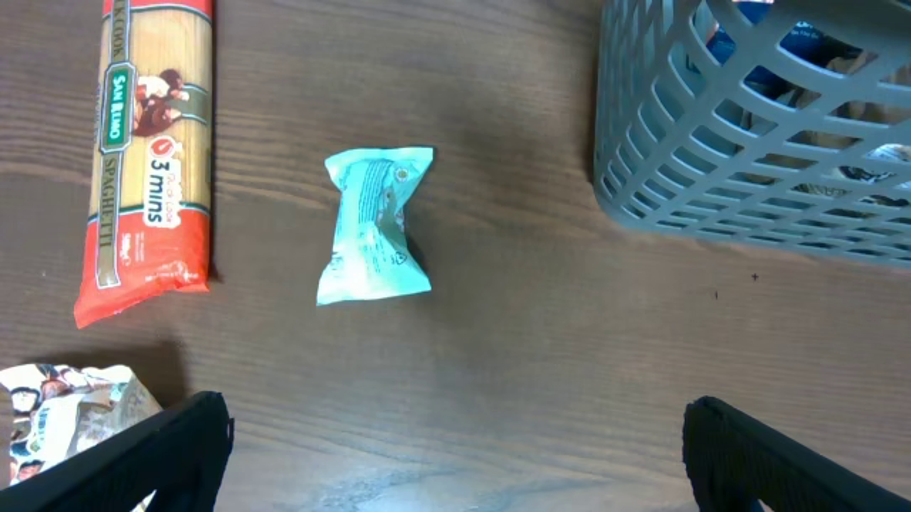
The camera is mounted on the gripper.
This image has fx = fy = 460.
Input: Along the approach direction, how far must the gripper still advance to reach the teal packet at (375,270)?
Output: Roughly 21.2 cm ahead of the tips.
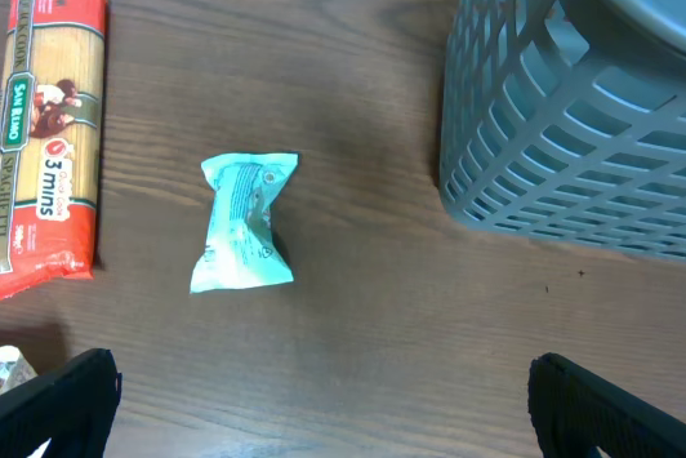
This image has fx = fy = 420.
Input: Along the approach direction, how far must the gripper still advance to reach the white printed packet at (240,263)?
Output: Roughly 20.7 cm ahead of the tips.
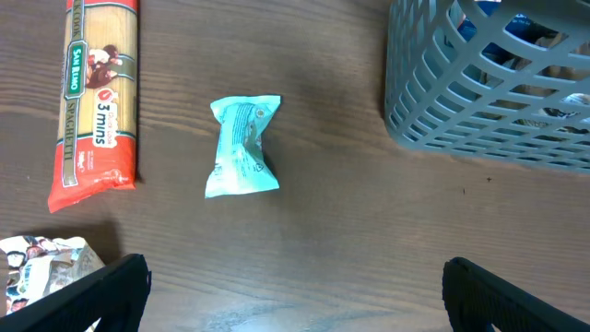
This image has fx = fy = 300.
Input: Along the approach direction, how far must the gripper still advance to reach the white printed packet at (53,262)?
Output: Roughly 14.6 cm ahead of the tips.
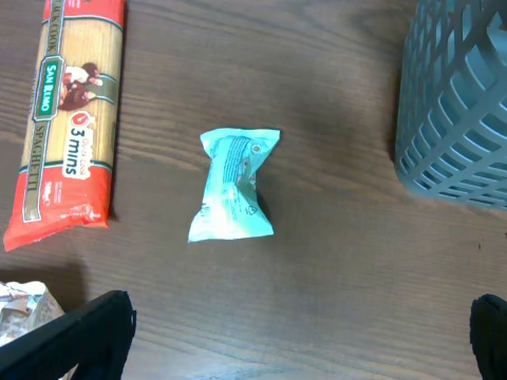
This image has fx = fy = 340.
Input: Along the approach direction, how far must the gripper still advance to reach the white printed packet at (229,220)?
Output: Roughly 20.7 cm ahead of the tips.
